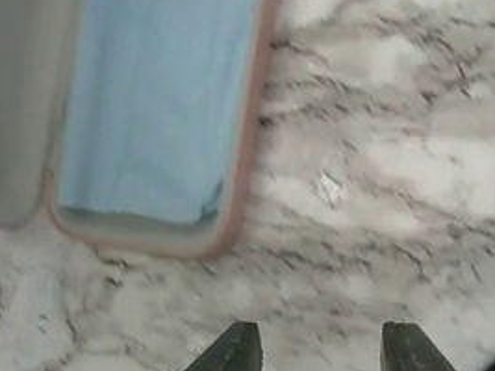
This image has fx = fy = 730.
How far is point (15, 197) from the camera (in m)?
0.232
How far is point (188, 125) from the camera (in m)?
0.243
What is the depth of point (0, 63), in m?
0.215
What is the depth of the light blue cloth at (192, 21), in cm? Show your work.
True size ≈ 6.0 cm
Edge pixels: (83, 4), (251, 31)
Apparent size = √((251 − 83)² + (31 − 4)²) = 170 px
Depth = focal length × true size / apparent size = 730 × 6.0 / 170 = 25.8 cm
